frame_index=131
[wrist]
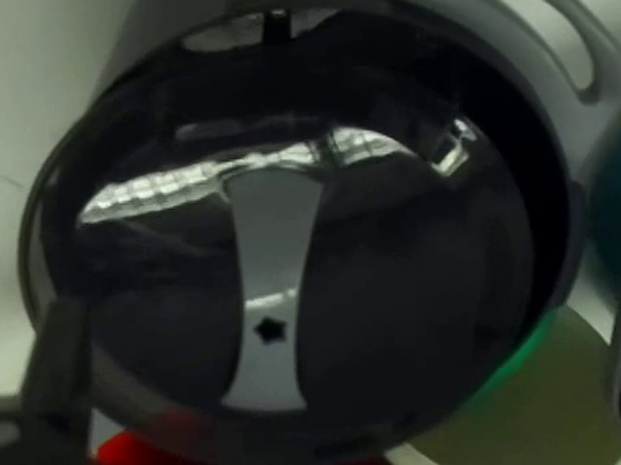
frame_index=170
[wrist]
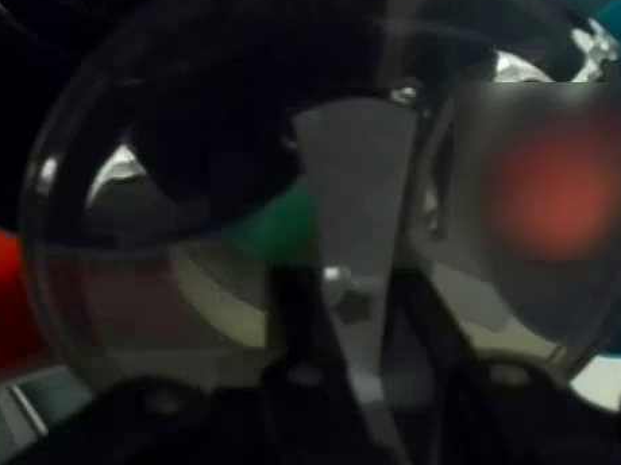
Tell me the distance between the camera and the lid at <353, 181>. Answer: It's about 16.3 centimetres away.
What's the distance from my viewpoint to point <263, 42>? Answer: Looks like 15.4 centimetres.
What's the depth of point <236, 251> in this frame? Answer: Depth: 16.6 centimetres.
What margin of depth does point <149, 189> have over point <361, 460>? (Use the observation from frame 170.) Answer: Depth difference is 5.6 centimetres.
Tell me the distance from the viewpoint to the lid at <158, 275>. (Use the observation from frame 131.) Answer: Close to 21.6 centimetres.
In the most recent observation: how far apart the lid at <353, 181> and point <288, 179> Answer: Just about 1.0 centimetres.
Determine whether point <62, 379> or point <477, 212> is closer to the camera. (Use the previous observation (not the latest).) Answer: It's point <62, 379>.
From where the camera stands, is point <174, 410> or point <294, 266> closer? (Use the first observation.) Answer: Pretty sure it's point <294, 266>.
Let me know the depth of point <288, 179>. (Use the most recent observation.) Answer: It's 16.3 centimetres away.
